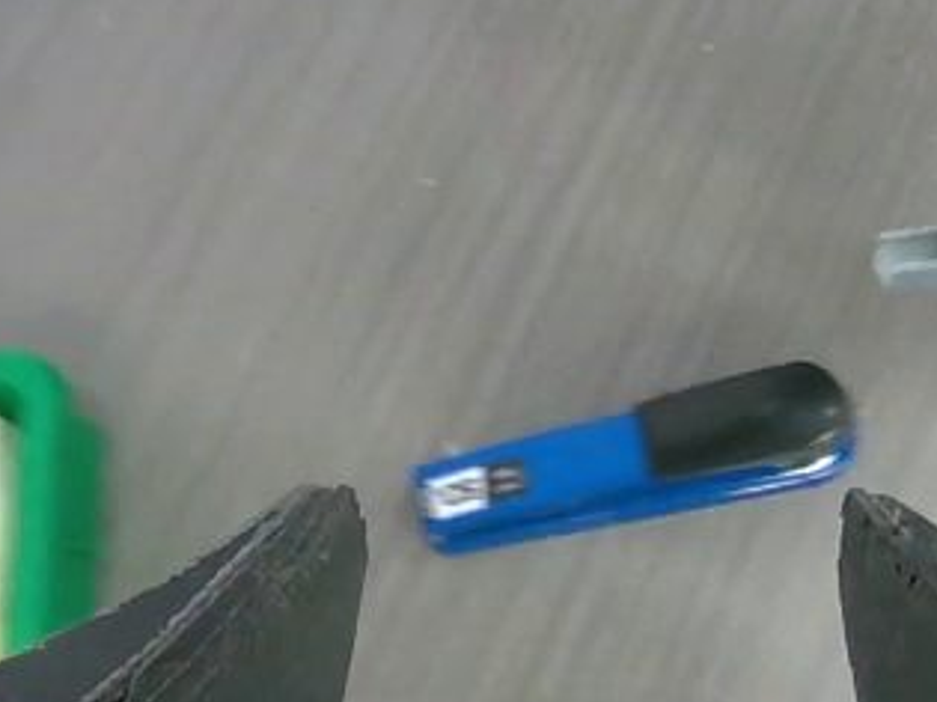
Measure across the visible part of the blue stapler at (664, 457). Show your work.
Actual span ≈ 14.3 cm
Edges: (419, 519), (852, 411)
Span in the image = √((852 - 419)² + (519 - 411)²) = 446 px
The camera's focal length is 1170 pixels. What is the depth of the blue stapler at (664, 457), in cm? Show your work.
Distance = focal length · actual span / span in the image = 1170 · 14.3 / 446 = 37.5 cm
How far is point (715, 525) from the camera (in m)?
0.41
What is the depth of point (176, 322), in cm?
44.2
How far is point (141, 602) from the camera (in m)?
0.10
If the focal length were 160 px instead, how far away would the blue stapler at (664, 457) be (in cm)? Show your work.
Distance = focal length · actual span / span in the image = 160 · 14.3 / 446 = 5.1 cm
